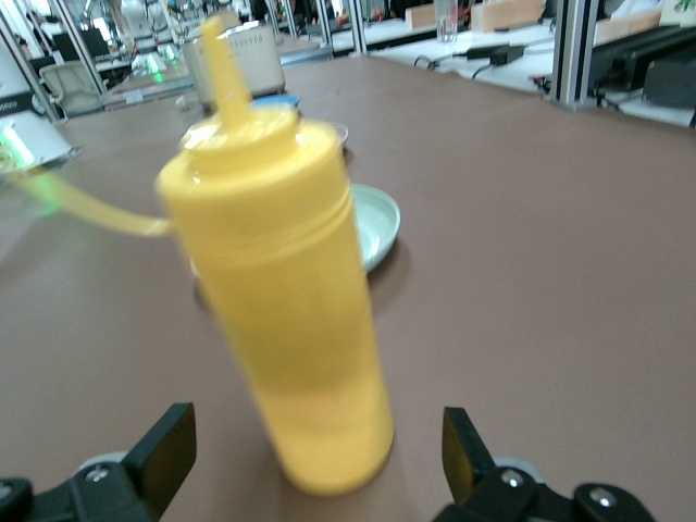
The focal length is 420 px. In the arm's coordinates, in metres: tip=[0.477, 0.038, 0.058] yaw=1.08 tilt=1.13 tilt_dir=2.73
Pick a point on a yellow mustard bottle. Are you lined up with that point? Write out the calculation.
Yellow mustard bottle: pixel (255, 189)
Spot straight below the gripper: (322, 416)
Error right in the picture ≈ 0.001 m
Error up in the picture ≈ 0.006 m
Picture right, in the arm's axes = (cos(yaw), sin(yaw)) = (cos(1.08), sin(1.08)) = (0.471, 0.882)
Picture up, in the arm's axes = (-sin(yaw), cos(yaw)) = (-0.882, 0.471)
Move = error right × picture right + error up × picture up = 0.001 × (0.471, 0.882) + 0.006 × (-0.882, 0.471) = (-0.005, 0.004) m
New position = tip + move = (0.477, 0.038) + (-0.005, 0.004) = (0.472, 0.042) m
Length of the move = √((-0.005)² + 0.004²) = 0.006 m
Lined up (within 0.02 m)? 0.006 < 0.02, so yes
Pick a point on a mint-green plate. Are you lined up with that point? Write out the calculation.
Mint-green plate: pixel (377, 214)
Spot straight below the gripper: (322, 416)
Error right in the picture ≈ 0.034 m
Error up in the picture ≈ 0.276 m
Picture right, in the arm's axes = (cos(yaw), sin(yaw)) = (cos(1.08), sin(1.08)) = (0.471, 0.882)
Picture up, in the arm's axes = (-sin(yaw), cos(yaw)) = (-0.882, 0.471)
Move = error right × picture right + error up × picture up = 0.034 × (0.471, 0.882) + 0.276 × (-0.882, 0.471) = (-0.227, 0.160) m
New position = tip + move = (0.477, 0.038) + (-0.227, 0.160) = (0.250, 0.198) m
Length of the move = √((-0.227)² + 0.160²) = 0.278 m
Lined up (within 0.02 m)? 0.278 ≥ 0.02, so no
